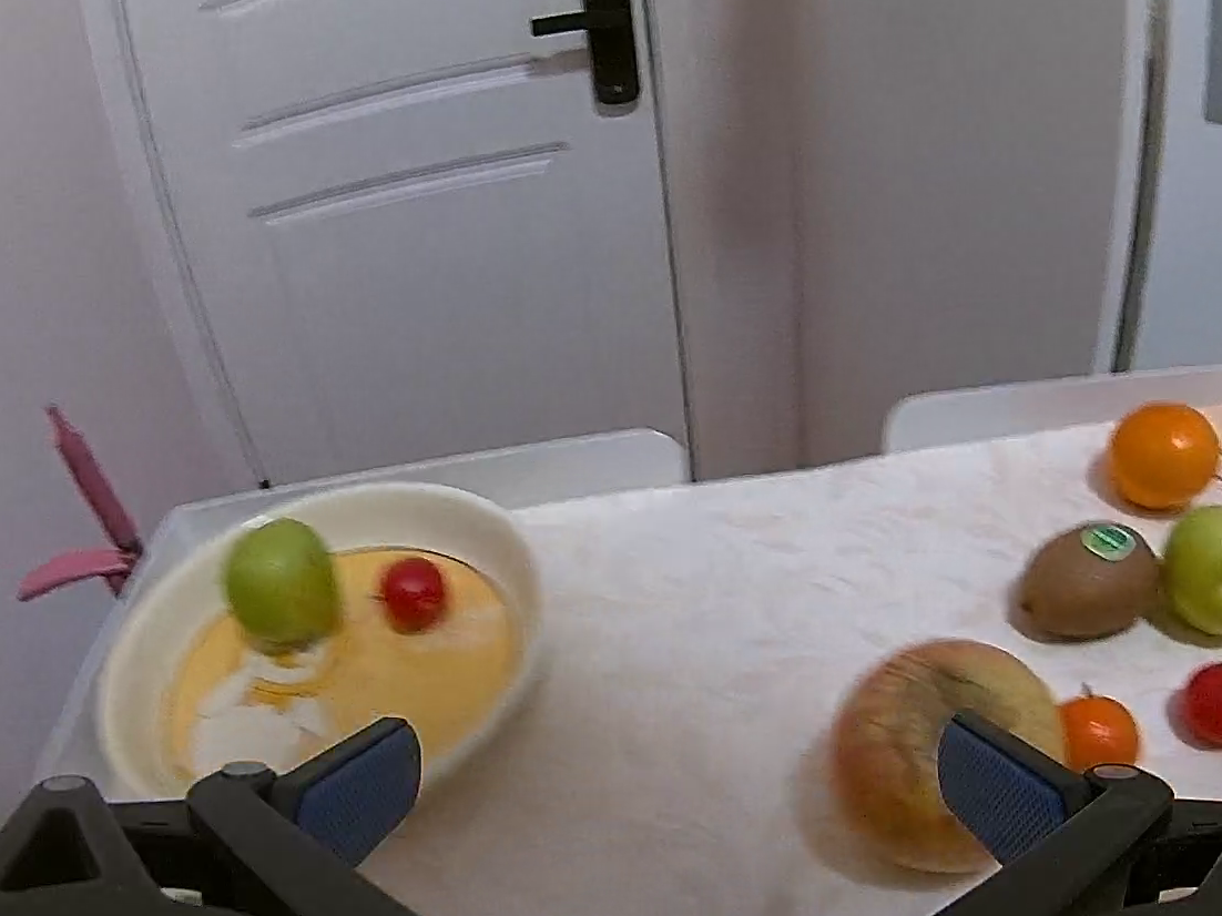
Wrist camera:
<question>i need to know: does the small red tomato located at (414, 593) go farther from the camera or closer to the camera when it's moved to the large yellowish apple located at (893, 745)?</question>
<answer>Closer</answer>
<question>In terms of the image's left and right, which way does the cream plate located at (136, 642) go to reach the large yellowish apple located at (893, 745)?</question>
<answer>Right</answer>
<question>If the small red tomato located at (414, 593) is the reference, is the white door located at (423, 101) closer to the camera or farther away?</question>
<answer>Farther</answer>
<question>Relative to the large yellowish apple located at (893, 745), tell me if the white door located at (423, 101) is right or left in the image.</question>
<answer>Left</answer>
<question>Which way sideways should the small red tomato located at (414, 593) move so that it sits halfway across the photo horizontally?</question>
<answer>Right</answer>
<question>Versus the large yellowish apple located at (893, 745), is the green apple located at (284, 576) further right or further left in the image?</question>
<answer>Left</answer>
